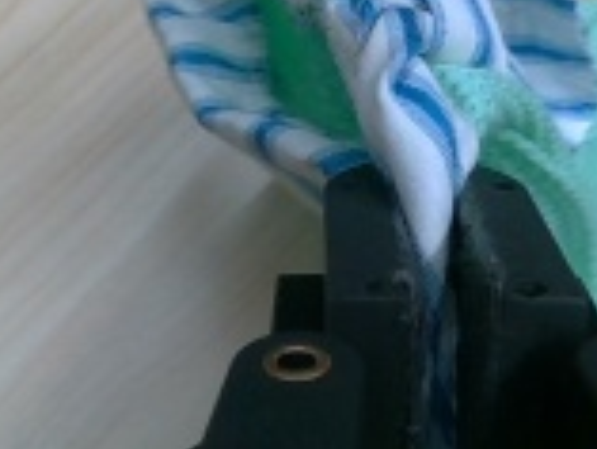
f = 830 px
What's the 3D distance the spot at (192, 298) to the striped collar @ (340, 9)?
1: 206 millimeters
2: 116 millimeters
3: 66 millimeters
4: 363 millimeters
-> 2
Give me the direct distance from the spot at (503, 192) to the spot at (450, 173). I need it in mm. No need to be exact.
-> 7 millimeters
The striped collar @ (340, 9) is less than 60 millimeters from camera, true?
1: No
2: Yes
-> 1
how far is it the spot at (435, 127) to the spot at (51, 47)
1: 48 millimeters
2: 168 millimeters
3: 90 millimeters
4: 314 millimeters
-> 2
